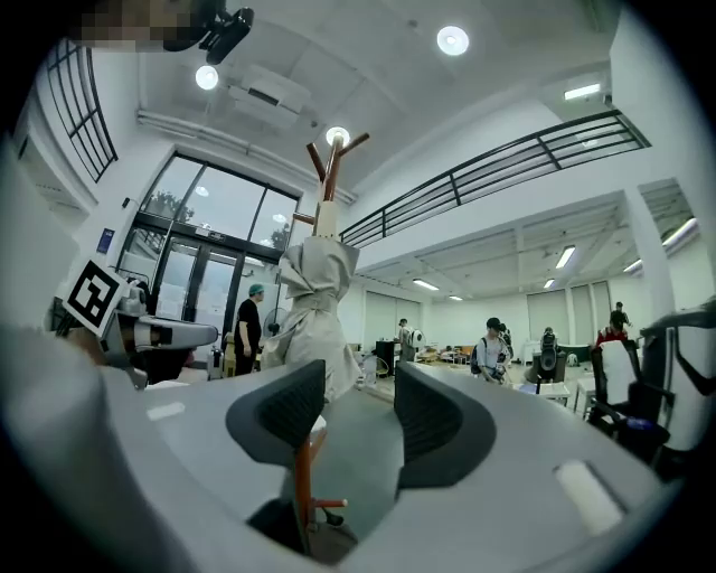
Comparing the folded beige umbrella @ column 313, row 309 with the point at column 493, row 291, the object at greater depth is the point at column 493, row 291.
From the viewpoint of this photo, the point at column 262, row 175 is 10.2 feet away.
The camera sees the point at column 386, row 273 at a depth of 12.5 feet.
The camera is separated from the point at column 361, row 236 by 11.9 feet.
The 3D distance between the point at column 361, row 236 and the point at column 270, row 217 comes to 6.9 feet.
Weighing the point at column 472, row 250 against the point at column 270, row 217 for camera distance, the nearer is the point at column 472, row 250.
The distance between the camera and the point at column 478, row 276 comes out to 11.2 feet.
